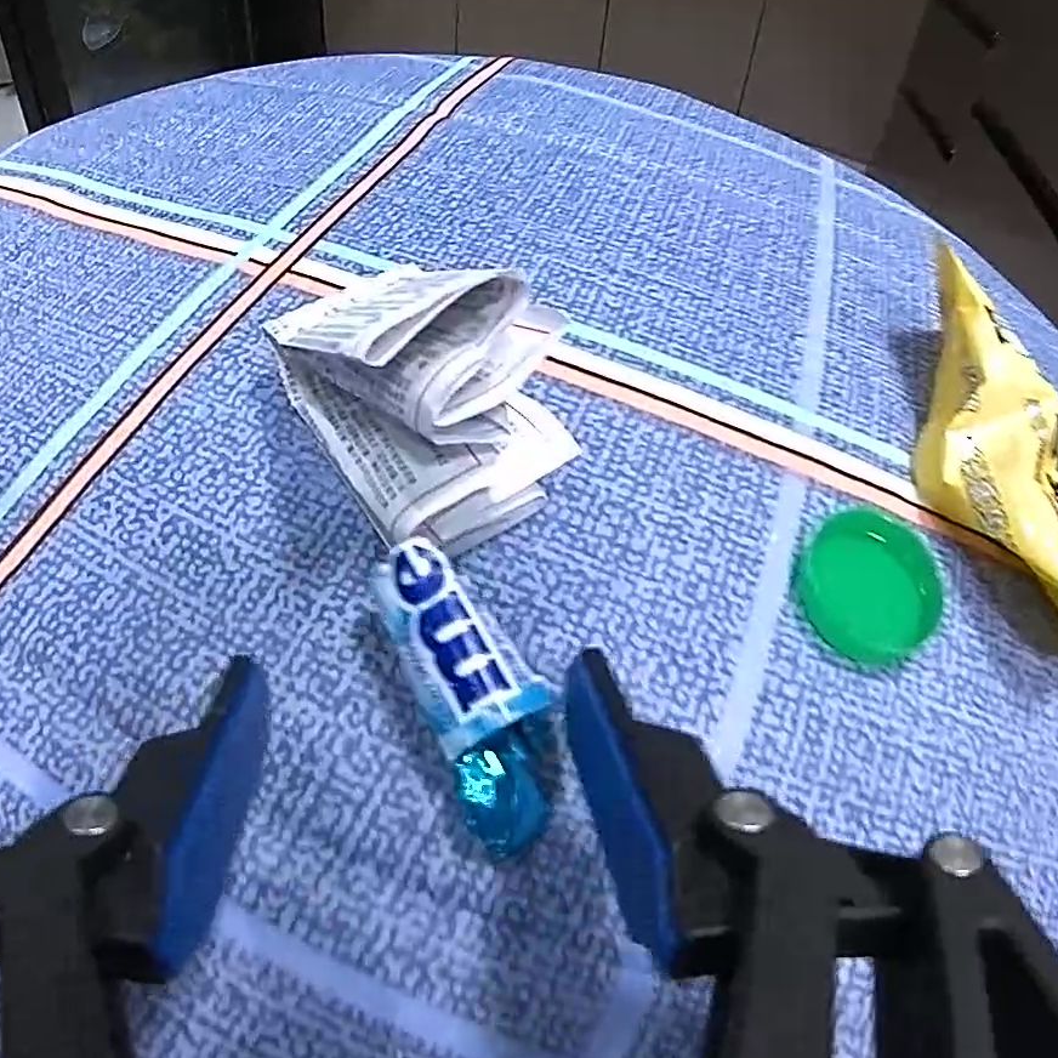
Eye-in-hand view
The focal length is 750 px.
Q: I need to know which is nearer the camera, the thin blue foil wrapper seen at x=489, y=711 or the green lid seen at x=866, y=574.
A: the thin blue foil wrapper
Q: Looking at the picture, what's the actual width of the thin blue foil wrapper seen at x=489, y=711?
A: 2.0 cm
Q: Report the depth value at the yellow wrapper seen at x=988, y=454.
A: 14.9 cm
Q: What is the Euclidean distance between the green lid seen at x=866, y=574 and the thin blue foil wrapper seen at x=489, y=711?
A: 9.8 cm
